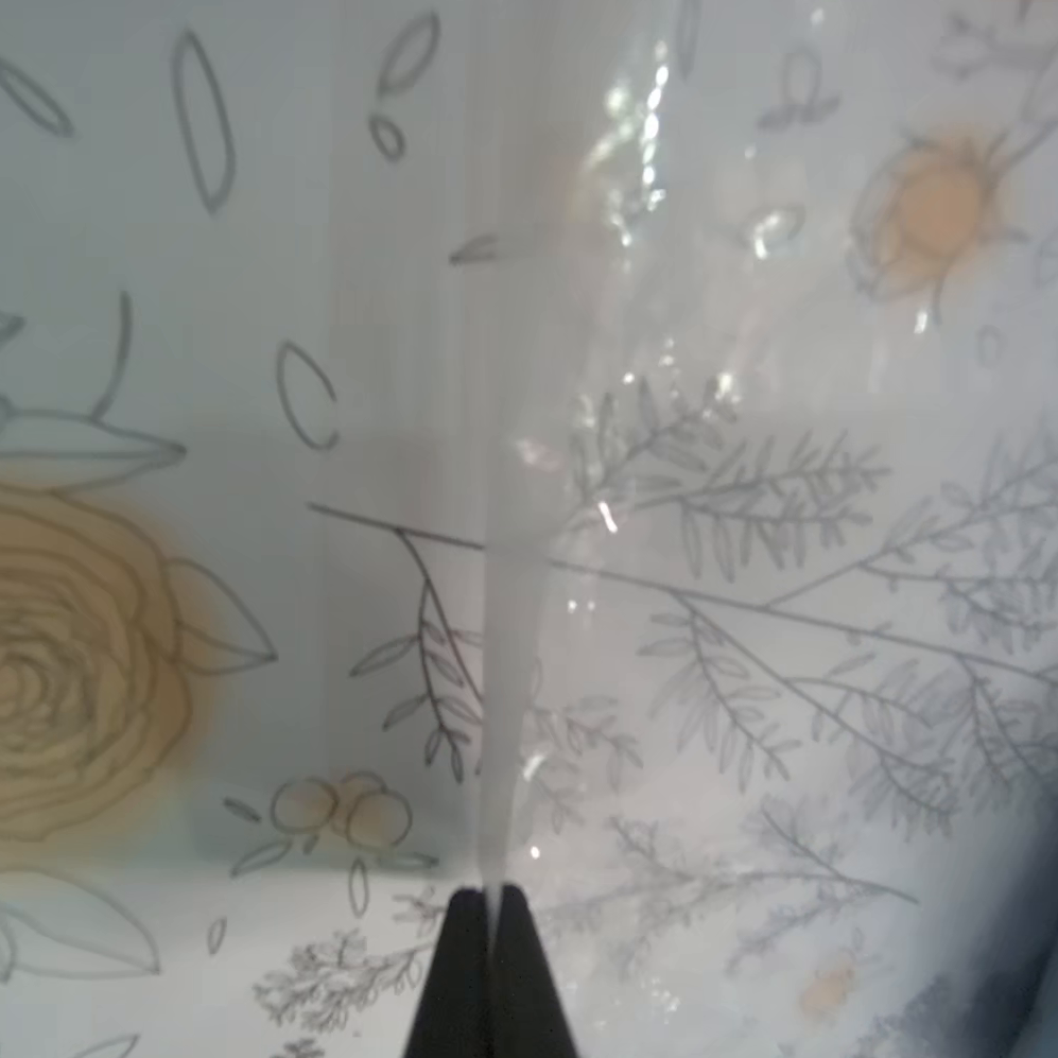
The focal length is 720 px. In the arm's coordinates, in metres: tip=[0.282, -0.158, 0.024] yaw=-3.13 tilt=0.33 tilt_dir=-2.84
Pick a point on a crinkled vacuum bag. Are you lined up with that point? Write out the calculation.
Crinkled vacuum bag: pixel (284, 406)
Where the gripper would land: (452, 862)
Error right in the picture: about -0.017 m
Error up in the picture: about 0.064 m
Picture right, in the arm's axes = (cos(yaw), sin(yaw)) = (cos(-3.13), sin(-3.13)) = (-1.000, -0.012)
Picture up, in the arm's axes = (-sin(yaw), cos(yaw)) = (0.012, -1.000)
Move = error right * picture right + error up * picture up = -0.017 * (-1.000, -0.012) + 0.064 * (0.012, -1.000) = (0.018, -0.064) m
New position = tip + move = (0.282, -0.158) + (0.018, -0.064) = (0.300, -0.222) m
Length of the move = sqrt(0.018^2 + (-0.064)^2) = 0.066 m
Lined up (within 0.02 m)? 0.066 >= 0.02, so no
